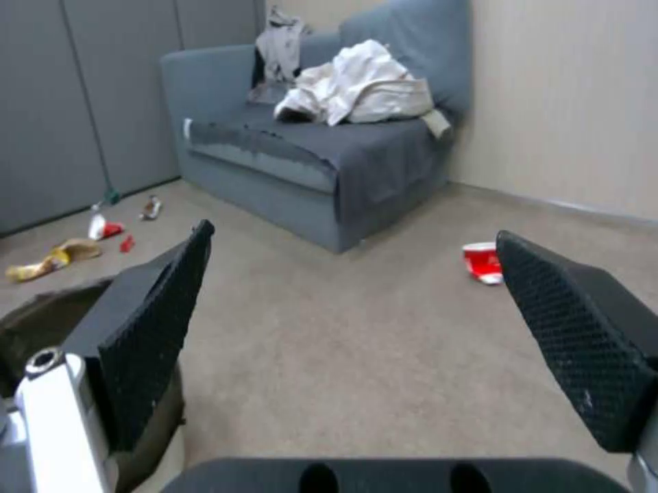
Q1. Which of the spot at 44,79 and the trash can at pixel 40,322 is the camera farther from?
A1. The spot at 44,79.

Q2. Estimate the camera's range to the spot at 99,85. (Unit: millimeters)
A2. About 1689mm.

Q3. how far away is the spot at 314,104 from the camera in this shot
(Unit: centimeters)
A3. About 132.4cm.

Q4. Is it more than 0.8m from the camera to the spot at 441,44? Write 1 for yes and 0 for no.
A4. 1

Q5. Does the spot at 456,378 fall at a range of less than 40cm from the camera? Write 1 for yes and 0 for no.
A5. 0

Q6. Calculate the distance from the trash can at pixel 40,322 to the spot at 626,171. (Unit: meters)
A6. About 1.640m.

